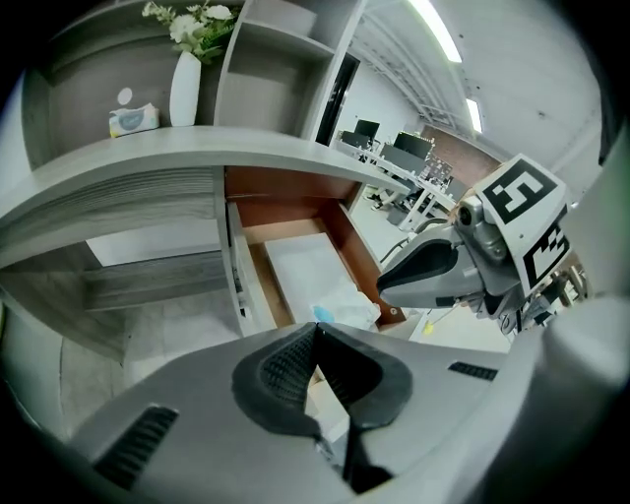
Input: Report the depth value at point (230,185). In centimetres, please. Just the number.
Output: 15
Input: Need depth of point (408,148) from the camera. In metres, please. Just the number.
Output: 1.71
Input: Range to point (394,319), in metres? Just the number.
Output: 0.20
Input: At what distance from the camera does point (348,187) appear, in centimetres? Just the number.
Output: 24
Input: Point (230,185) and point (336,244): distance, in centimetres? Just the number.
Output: 20
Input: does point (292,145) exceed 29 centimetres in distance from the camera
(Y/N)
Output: N
